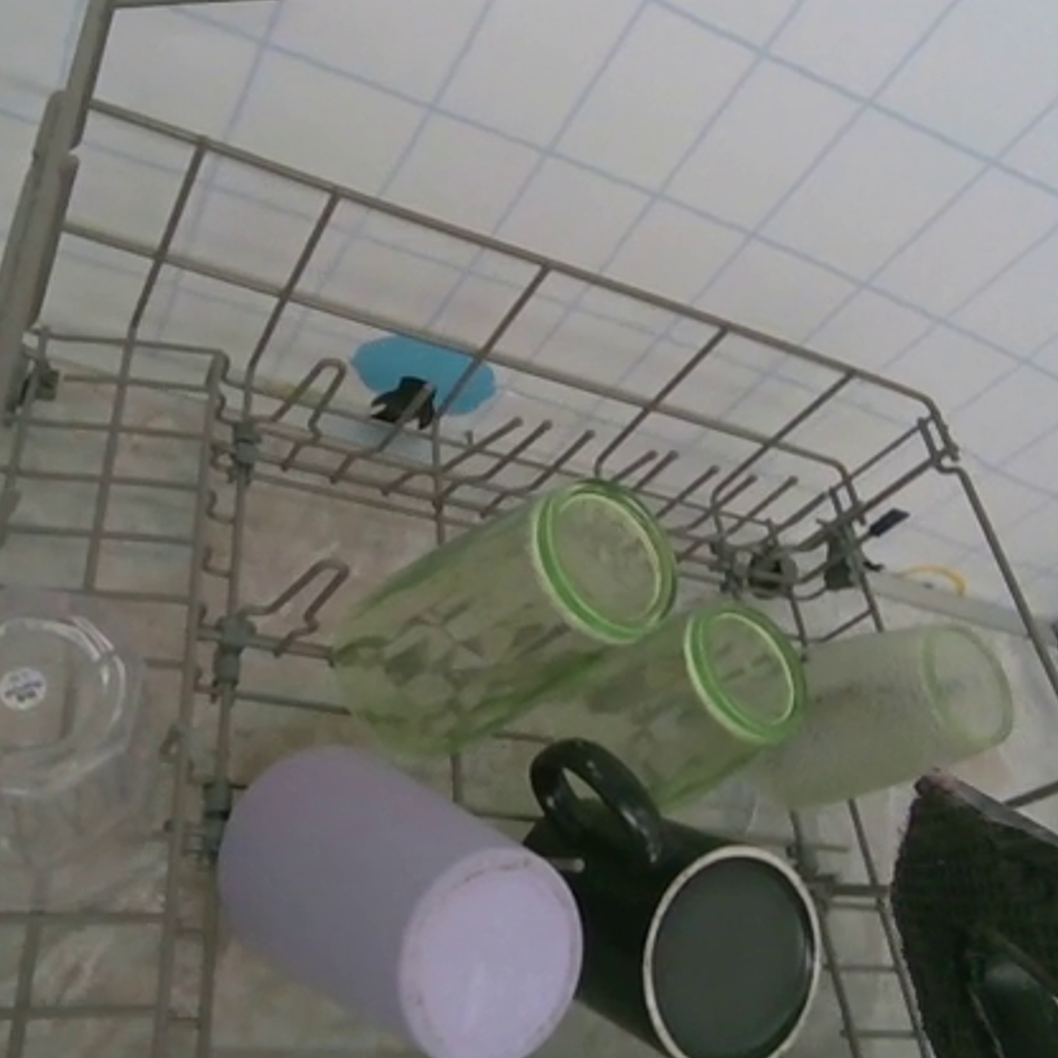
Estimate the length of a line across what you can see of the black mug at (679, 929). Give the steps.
True size: about 11.9 cm
Edge pixels: (529, 835), (807, 1010)
Size in the image = sqrt((807 - 529)^2 + (1010 - 835)^2) = 328 px
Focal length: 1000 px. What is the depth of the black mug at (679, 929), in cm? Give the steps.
Distance from the camera = focal length * true size / size in the image = 1000 * 11.9 / 328 = 36.3 cm
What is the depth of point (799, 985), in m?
0.359
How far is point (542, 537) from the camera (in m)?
0.348
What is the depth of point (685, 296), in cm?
55.9
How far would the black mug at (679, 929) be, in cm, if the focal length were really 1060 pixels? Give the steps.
Distance from the camera = focal length * true size / size in the image = 1060 * 11.9 / 328 = 38.5 cm
